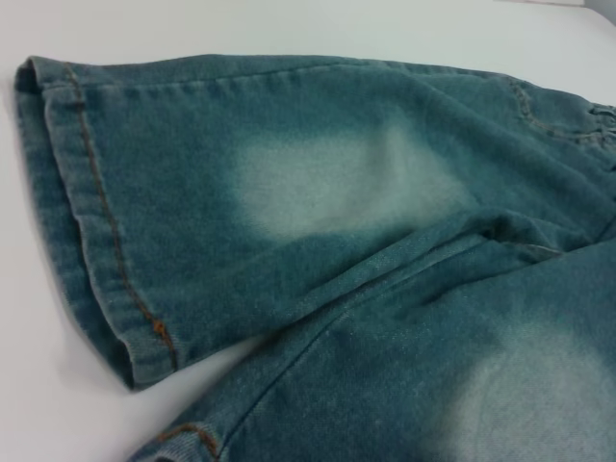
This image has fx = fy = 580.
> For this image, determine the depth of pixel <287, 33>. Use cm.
41.9 cm.
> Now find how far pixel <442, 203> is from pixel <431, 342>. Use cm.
11.3 cm.
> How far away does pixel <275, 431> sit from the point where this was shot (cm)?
22.1 cm.
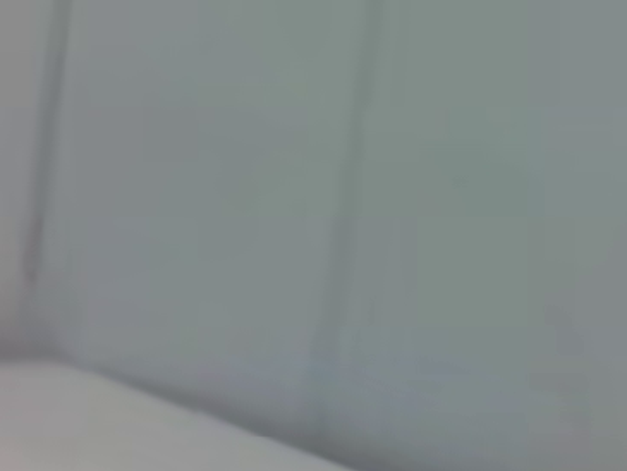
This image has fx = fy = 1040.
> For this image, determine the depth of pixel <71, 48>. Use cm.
111.0 cm.
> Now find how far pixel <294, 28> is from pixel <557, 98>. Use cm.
26.5 cm.
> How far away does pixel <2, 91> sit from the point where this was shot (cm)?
105.8 cm.
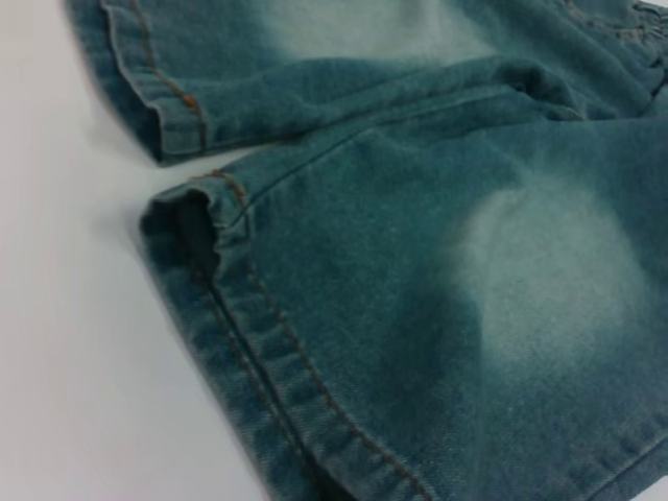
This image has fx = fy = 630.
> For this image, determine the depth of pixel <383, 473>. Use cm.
20.3 cm.
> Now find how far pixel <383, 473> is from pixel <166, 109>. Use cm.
14.5 cm.
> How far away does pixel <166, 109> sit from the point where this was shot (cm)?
22.9 cm.
